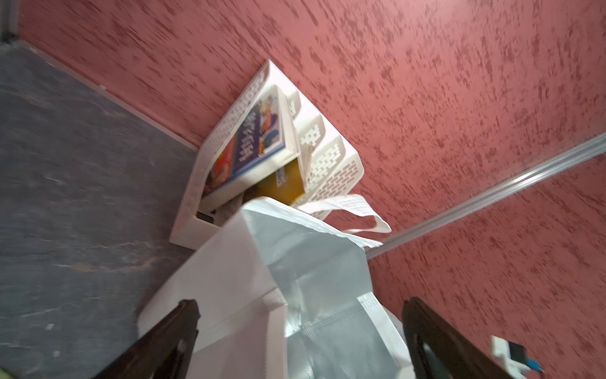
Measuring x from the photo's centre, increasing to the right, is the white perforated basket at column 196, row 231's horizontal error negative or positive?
negative
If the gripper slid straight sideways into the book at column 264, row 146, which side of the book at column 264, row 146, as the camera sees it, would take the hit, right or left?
right
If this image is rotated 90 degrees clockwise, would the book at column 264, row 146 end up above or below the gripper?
above
